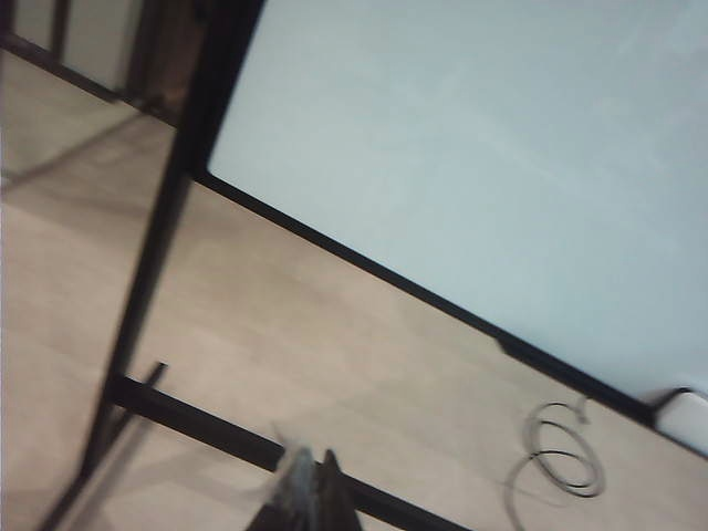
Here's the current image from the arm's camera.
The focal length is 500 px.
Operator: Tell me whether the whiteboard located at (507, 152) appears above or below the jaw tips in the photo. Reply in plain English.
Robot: In the photo, the whiteboard located at (507, 152) is above the jaw tips.
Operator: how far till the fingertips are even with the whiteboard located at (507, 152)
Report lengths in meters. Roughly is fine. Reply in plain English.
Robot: The remaining forward travel before the fingers are even with the whiteboard located at (507, 152) is 0.42 meters.
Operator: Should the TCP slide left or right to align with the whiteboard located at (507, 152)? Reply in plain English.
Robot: To line up with the whiteboard located at (507, 152), the gripper must shift right.
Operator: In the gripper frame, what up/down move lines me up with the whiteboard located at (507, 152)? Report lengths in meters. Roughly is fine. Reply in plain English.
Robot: The TCP, moving up or down in gripper coordinates to center on the whiteboard located at (507, 152), needs to go 0.06 meters down.
